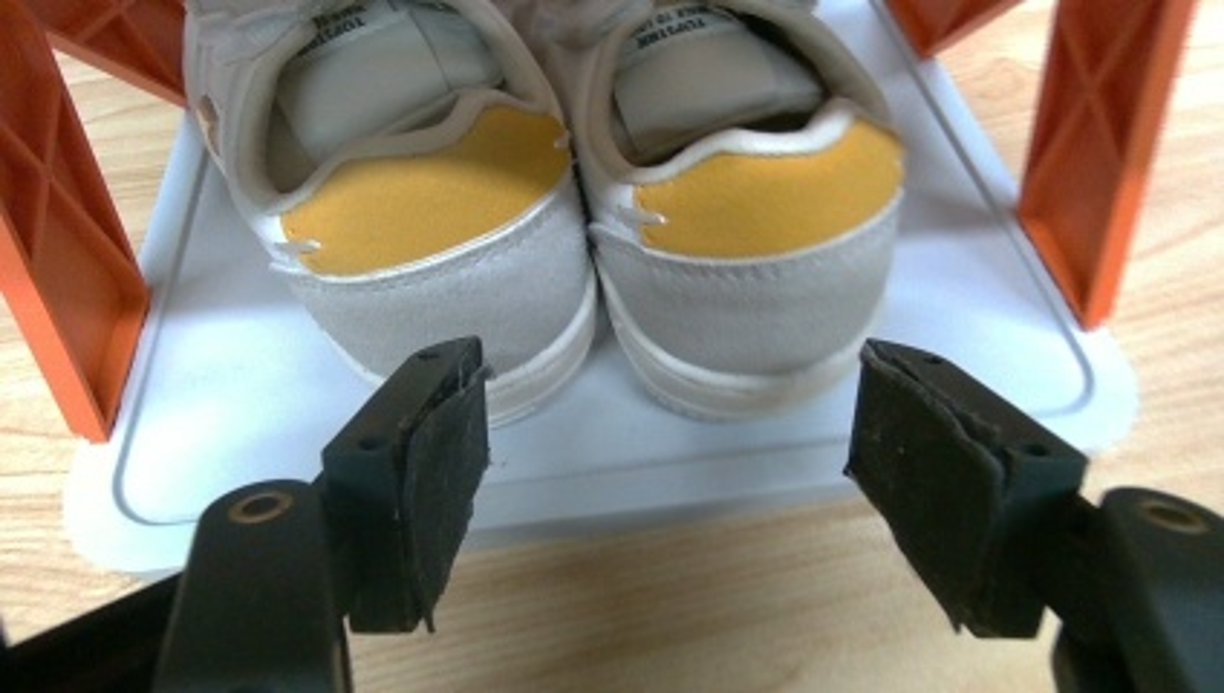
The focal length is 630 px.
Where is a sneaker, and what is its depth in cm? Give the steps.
Pixel: (376, 108)
Edge pixels: (266, 250), (559, 113)
Span in the image = √((559 - 266)² + (250 - 113)²) = 323 px
Actual span ≈ 5.4 cm
Distance = focal length × actual span / span in the image = 630 × 5.4 / 323 = 10.5 cm
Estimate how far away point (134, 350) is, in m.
0.149
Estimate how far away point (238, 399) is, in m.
0.146
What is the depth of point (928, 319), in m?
0.157
